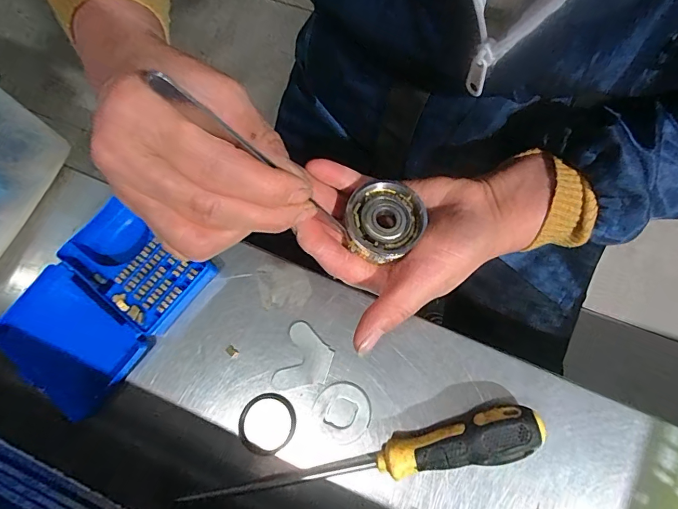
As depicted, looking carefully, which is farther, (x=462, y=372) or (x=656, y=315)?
(x=656, y=315)

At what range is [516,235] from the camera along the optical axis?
0.25 metres

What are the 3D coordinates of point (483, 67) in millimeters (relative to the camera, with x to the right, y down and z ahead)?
(73, -93, 197)

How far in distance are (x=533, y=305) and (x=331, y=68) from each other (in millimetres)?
325

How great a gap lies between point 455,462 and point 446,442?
0.01 meters

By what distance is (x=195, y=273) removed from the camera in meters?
0.33

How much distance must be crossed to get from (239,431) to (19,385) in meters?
0.20

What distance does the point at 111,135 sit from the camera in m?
0.18

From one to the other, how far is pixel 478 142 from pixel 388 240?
133 mm

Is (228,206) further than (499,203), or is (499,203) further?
(499,203)

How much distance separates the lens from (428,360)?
1.026 feet

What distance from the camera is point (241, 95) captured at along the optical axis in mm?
205

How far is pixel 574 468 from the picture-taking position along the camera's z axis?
0.28 meters

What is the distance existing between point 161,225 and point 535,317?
39.5 centimetres

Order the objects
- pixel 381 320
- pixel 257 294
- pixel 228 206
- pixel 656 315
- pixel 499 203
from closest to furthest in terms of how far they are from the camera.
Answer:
pixel 228 206
pixel 381 320
pixel 499 203
pixel 257 294
pixel 656 315

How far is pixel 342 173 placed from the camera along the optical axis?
0.26 metres

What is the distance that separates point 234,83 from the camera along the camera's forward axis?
0.674 ft

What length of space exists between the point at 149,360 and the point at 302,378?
11.9cm

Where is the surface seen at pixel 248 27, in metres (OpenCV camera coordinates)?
(-0.251, -0.652, 1.217)

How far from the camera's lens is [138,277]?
0.34 m

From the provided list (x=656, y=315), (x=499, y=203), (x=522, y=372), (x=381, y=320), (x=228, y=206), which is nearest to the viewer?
(x=228, y=206)

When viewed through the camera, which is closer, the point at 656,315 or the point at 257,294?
the point at 257,294

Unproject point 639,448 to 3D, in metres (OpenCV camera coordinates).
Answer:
(0.217, 0.140, 0.278)
